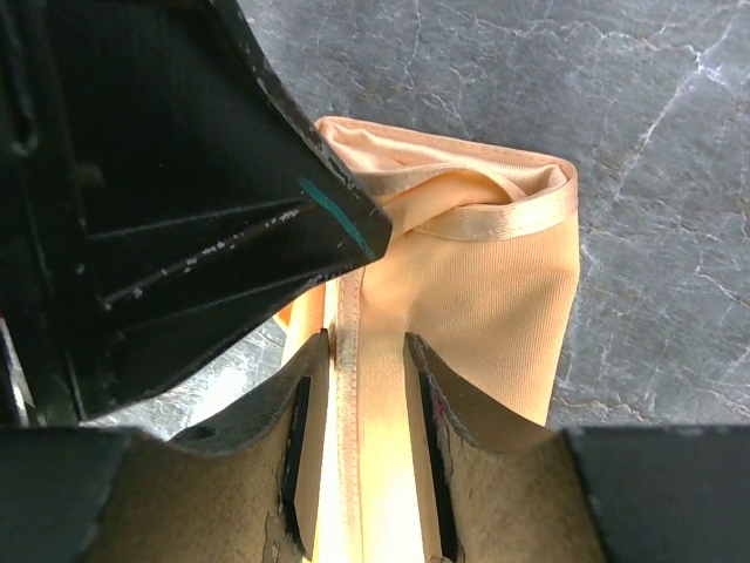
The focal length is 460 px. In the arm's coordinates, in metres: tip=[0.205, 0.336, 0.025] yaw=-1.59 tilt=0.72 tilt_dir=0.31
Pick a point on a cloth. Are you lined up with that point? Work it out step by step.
Cloth: at (475, 275)
Spot straight below the gripper: (370, 343)
Error right in the picture ≈ 0.034 m
Error up in the picture ≈ 0.024 m
Picture right, in the arm's axes = (cos(yaw), sin(yaw)) = (cos(-1.59), sin(-1.59)) = (-0.019, -1.000)
Picture up, in the arm's axes = (-sin(yaw), cos(yaw)) = (1.000, -0.019)
Move = error right · picture right + error up · picture up = 0.034 · (-0.019, -1.000) + 0.024 · (1.000, -0.019) = (0.023, -0.034) m
Target = tip + move = (0.205, 0.336) + (0.023, -0.034) = (0.228, 0.302) m
Distance to move = √(0.023² + (-0.034)²) = 0.041 m
Lined up (within 0.02 m)? 0.041 ≥ 0.02, so no
